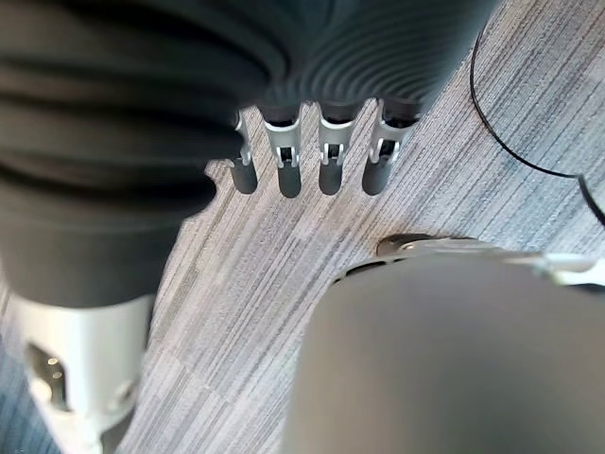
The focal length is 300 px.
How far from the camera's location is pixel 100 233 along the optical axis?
6.3 centimetres

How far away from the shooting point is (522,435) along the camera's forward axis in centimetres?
11.3

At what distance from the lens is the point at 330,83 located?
7.0cm

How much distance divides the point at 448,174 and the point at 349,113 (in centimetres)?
51.0

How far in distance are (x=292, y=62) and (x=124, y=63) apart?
3.3 centimetres

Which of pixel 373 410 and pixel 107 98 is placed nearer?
pixel 107 98

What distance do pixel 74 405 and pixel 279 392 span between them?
665mm

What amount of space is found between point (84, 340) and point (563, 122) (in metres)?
0.742

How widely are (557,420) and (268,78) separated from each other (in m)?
0.160

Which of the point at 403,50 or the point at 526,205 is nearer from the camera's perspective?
the point at 403,50

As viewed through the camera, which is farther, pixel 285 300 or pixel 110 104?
pixel 285 300

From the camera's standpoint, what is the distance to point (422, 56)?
0.244 feet

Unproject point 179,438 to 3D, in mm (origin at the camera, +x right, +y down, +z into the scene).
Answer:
(-282, 507, 768)

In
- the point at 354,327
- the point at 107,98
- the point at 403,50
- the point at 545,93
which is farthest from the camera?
the point at 545,93

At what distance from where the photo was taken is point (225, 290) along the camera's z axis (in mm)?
681

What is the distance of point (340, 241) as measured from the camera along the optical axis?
0.613 meters

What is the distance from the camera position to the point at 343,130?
156mm

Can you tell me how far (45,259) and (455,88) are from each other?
66.3 cm

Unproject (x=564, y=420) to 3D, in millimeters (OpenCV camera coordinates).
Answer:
(108, 70, 114)

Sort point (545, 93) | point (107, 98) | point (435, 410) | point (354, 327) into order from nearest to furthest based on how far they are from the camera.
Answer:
point (107, 98) → point (435, 410) → point (354, 327) → point (545, 93)

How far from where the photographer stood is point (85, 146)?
4.9 cm

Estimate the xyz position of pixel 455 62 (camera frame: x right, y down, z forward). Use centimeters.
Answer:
(4.9, -5.2, 8.7)

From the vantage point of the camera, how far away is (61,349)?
0.076 meters
